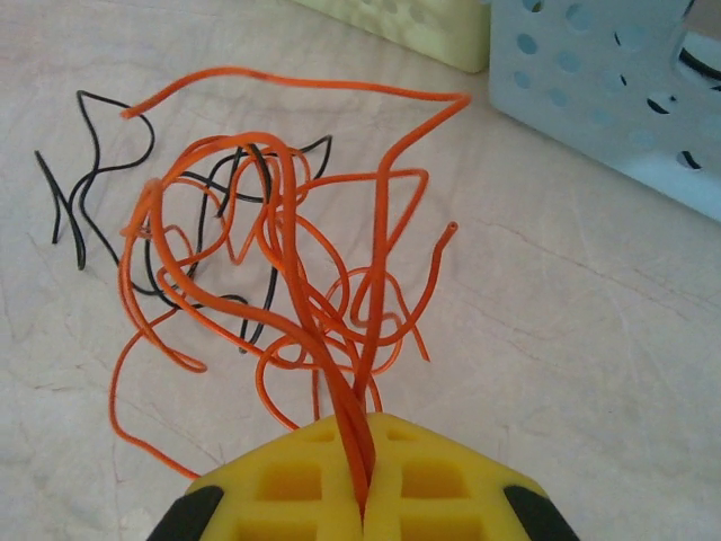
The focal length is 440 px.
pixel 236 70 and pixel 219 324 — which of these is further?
pixel 236 70

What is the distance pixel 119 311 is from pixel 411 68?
16.5 cm

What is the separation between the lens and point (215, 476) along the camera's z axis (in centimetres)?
6.8

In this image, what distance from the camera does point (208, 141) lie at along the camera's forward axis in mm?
207

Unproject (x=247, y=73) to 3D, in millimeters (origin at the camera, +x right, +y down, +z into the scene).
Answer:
(-54, -99, 220)

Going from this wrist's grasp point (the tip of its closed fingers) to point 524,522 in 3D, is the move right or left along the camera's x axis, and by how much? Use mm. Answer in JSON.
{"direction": "right", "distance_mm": 20}

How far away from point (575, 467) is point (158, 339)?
0.149 meters

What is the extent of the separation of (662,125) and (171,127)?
204 millimetres

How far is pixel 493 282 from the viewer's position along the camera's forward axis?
6.01 inches

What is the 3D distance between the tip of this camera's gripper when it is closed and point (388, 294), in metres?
0.072

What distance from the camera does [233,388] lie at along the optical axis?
0.157 metres

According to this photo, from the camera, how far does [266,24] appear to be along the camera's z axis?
0.776ft

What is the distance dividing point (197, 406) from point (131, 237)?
80mm

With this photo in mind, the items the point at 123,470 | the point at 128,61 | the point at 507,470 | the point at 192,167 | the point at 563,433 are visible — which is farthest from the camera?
the point at 128,61

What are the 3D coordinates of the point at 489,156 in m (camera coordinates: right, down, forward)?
(0.053, -0.046, 0.174)

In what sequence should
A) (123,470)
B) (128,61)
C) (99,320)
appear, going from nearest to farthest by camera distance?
(123,470) → (99,320) → (128,61)

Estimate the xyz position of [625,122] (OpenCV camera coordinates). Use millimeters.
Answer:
(83, -46, 135)

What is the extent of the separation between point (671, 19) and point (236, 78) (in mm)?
186

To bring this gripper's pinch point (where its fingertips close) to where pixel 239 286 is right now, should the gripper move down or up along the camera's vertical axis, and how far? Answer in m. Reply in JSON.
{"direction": "up", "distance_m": 0.029}

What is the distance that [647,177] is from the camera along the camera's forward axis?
0.482 ft

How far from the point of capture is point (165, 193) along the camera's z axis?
202 millimetres

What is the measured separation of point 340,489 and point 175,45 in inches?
10.28

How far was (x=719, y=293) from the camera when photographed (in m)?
0.136

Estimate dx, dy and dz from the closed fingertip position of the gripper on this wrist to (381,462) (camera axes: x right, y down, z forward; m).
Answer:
(0.003, -0.005, -0.023)

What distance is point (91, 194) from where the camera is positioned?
21.2cm

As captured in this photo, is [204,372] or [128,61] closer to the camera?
[204,372]
